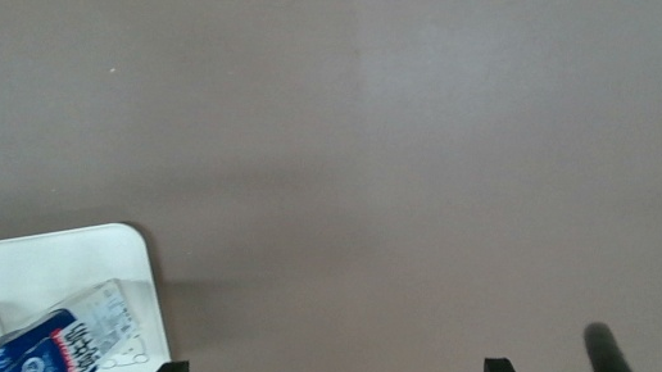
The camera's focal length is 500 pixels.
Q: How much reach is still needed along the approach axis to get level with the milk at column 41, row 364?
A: 26.1 cm
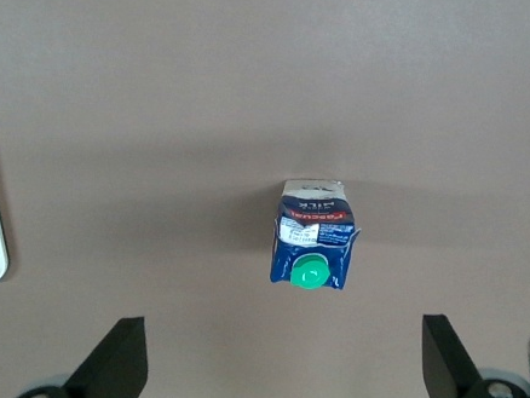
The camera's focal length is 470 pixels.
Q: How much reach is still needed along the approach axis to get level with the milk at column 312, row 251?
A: 24.5 cm
